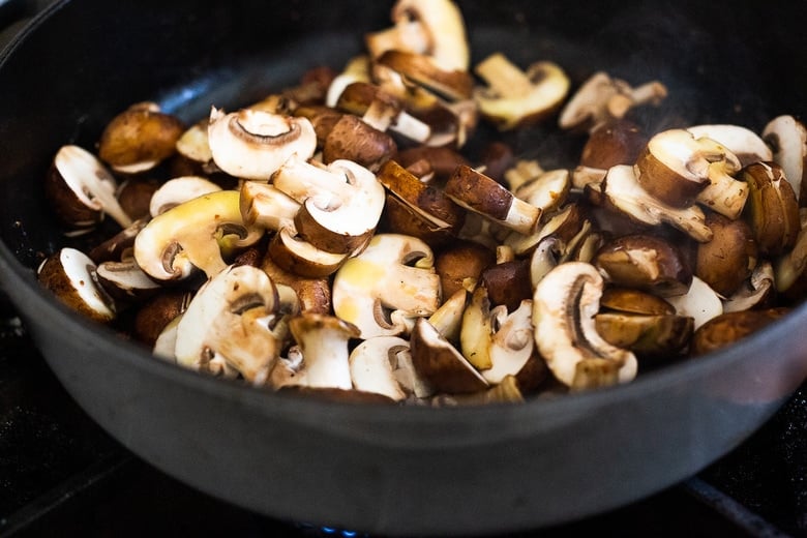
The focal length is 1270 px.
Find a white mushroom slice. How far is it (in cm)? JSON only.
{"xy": [576, 329], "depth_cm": 42.4}
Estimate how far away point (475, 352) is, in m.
0.449
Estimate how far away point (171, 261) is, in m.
0.466
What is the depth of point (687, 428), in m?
0.384
